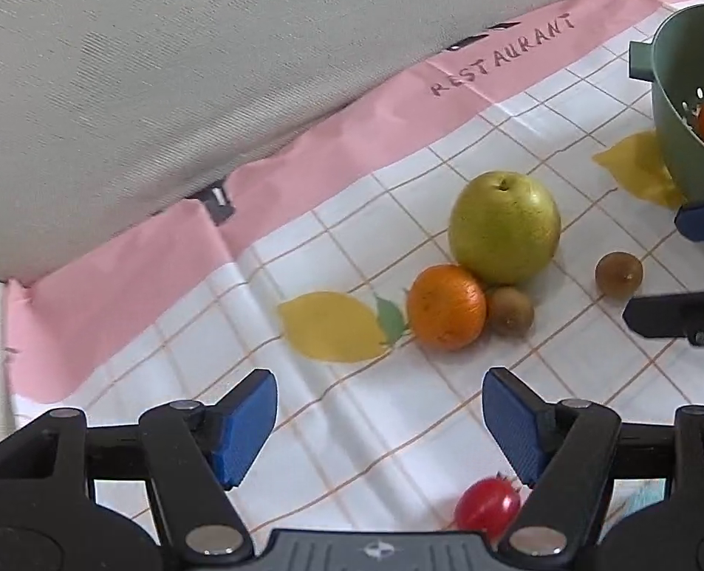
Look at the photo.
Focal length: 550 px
Give the pixel coordinates of a checked cloth.
[345, 412]

Where in the image do you see the green colander, and how far from the camera (in cm)?
[679, 67], 32cm

